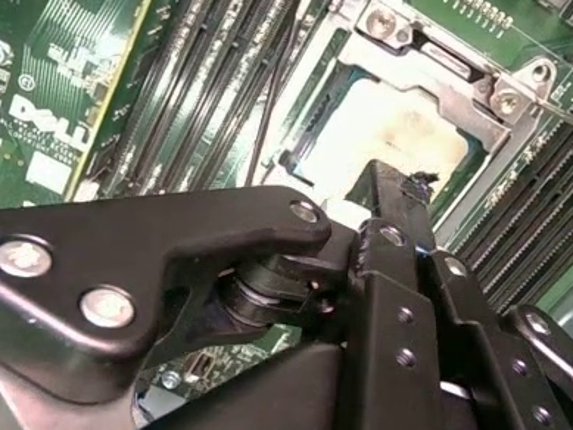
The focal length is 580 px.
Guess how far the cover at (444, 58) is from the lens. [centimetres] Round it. 17cm
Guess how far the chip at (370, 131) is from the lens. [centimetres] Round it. 18cm
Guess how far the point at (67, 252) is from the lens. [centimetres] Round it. 8cm
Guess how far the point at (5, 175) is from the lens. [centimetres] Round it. 21cm
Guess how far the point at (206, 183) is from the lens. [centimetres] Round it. 21cm
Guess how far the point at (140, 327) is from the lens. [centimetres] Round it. 7cm
